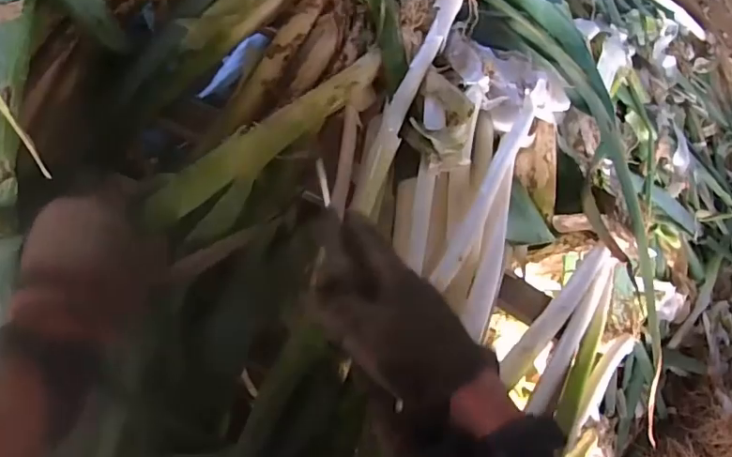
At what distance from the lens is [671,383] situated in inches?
39.38

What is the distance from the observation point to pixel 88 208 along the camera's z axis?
32.9cm

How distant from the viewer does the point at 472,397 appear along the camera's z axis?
32.6 cm

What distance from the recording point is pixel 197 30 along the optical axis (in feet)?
1.71

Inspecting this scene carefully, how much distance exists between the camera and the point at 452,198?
0.55 m

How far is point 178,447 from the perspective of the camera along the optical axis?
1.338ft

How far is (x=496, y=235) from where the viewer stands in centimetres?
53.2

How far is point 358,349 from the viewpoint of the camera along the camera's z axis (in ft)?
1.12
